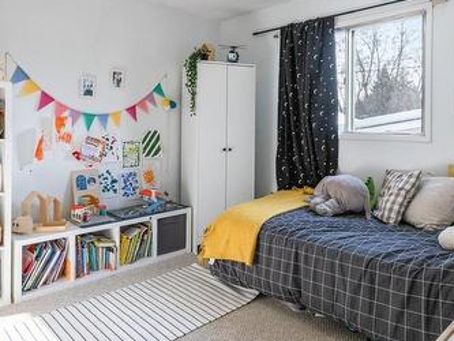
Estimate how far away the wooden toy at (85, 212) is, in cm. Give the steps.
Edge pixels: (70, 213), (97, 213)
True size ≈ 22.2 cm
Size in the image = 97 - 70 = 27 px
Focal length ≈ 370 px
Depth = focal length · true size / size in the image = 370 · 22.2 / 27 = 304.2 cm
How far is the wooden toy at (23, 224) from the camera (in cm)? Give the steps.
Edge pixels: (12, 224), (34, 224)
True size ≈ 15.3 cm
Size in the image = 34 - 12 = 22 px
Depth = focal length · true size / size in the image = 370 · 15.3 / 22 = 257.3 cm
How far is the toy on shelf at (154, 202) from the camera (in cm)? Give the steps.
Edge pixels: (141, 201), (167, 201)
True size ≈ 24.5 cm
Size in the image = 167 - 141 = 26 px
Depth = focal length · true size / size in the image = 370 · 24.5 / 26 = 348.7 cm
